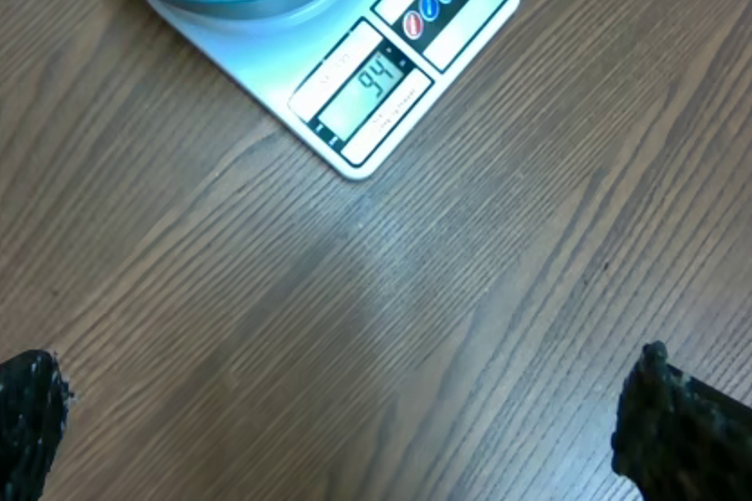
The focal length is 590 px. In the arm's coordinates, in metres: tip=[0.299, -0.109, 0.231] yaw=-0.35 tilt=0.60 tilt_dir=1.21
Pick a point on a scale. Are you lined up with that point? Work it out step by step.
Scale: pixel (345, 62)
Spot straight below the gripper: (343, 300)
Offset right in the picture ≈ -0.001 m
Offset up in the picture ≈ 0.132 m
Picture right, in the arm's axes = (cos(yaw), sin(yaw)) = (cos(-0.35), sin(-0.35)) = (0.939, -0.343)
Picture up, in the arm's axes = (-sin(yaw), cos(yaw)) = (0.343, 0.939)
Move = offset right * picture right + offset up * picture up = -0.001 * (0.939, -0.343) + 0.132 * (0.343, 0.939) = (0.044, 0.124) m
Goal = tip + move = (0.299, -0.109) + (0.044, 0.124) = (0.343, 0.015) m
Length of the move = sqrt(0.044^2 + 0.124^2) = 0.132 m
Lined up (within 0.02 m)? 0.132 >= 0.02, so no
